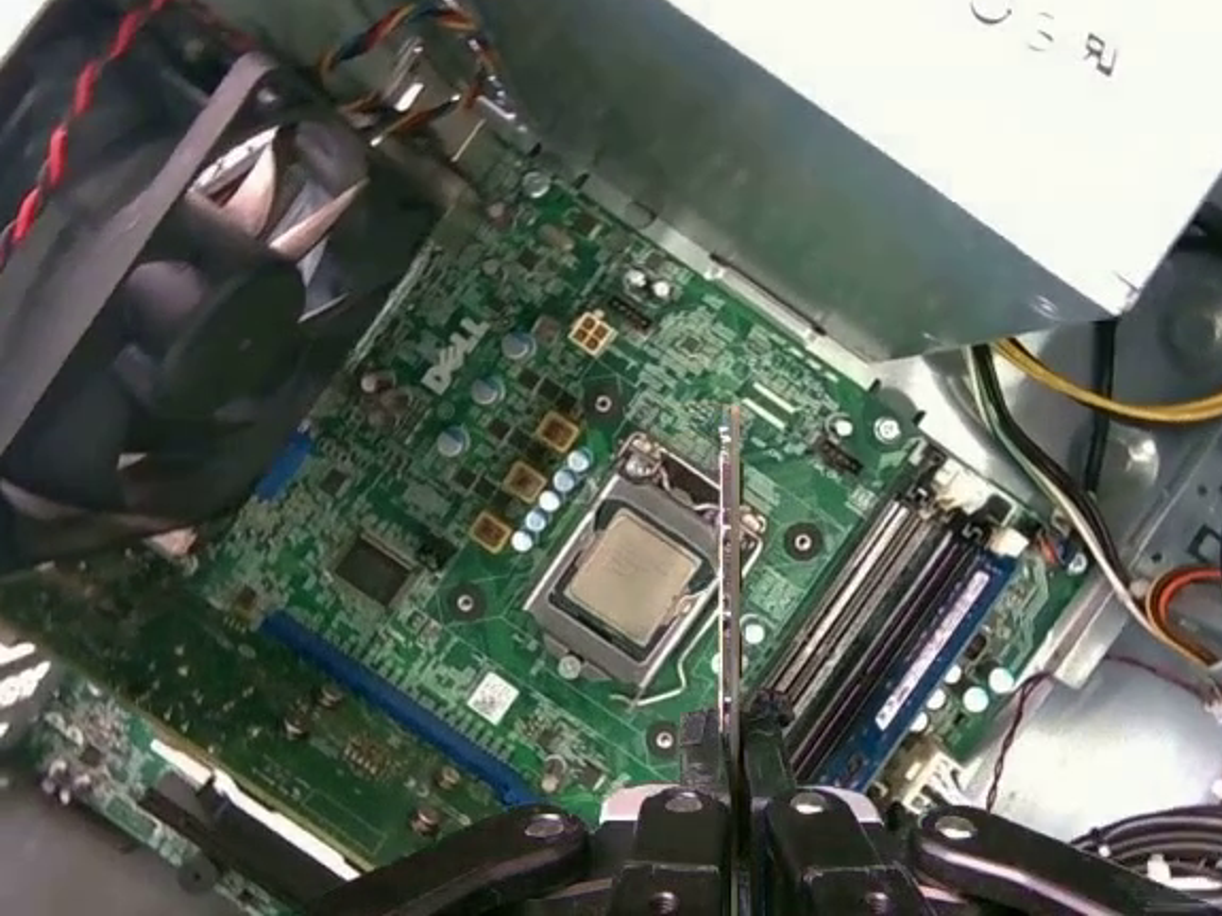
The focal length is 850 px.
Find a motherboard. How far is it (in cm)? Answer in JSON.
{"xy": [447, 623], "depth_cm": 26.2}
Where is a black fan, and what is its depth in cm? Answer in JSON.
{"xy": [224, 247], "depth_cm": 15.0}
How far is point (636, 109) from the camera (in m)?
0.177
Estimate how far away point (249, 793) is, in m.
0.191
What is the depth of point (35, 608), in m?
0.196
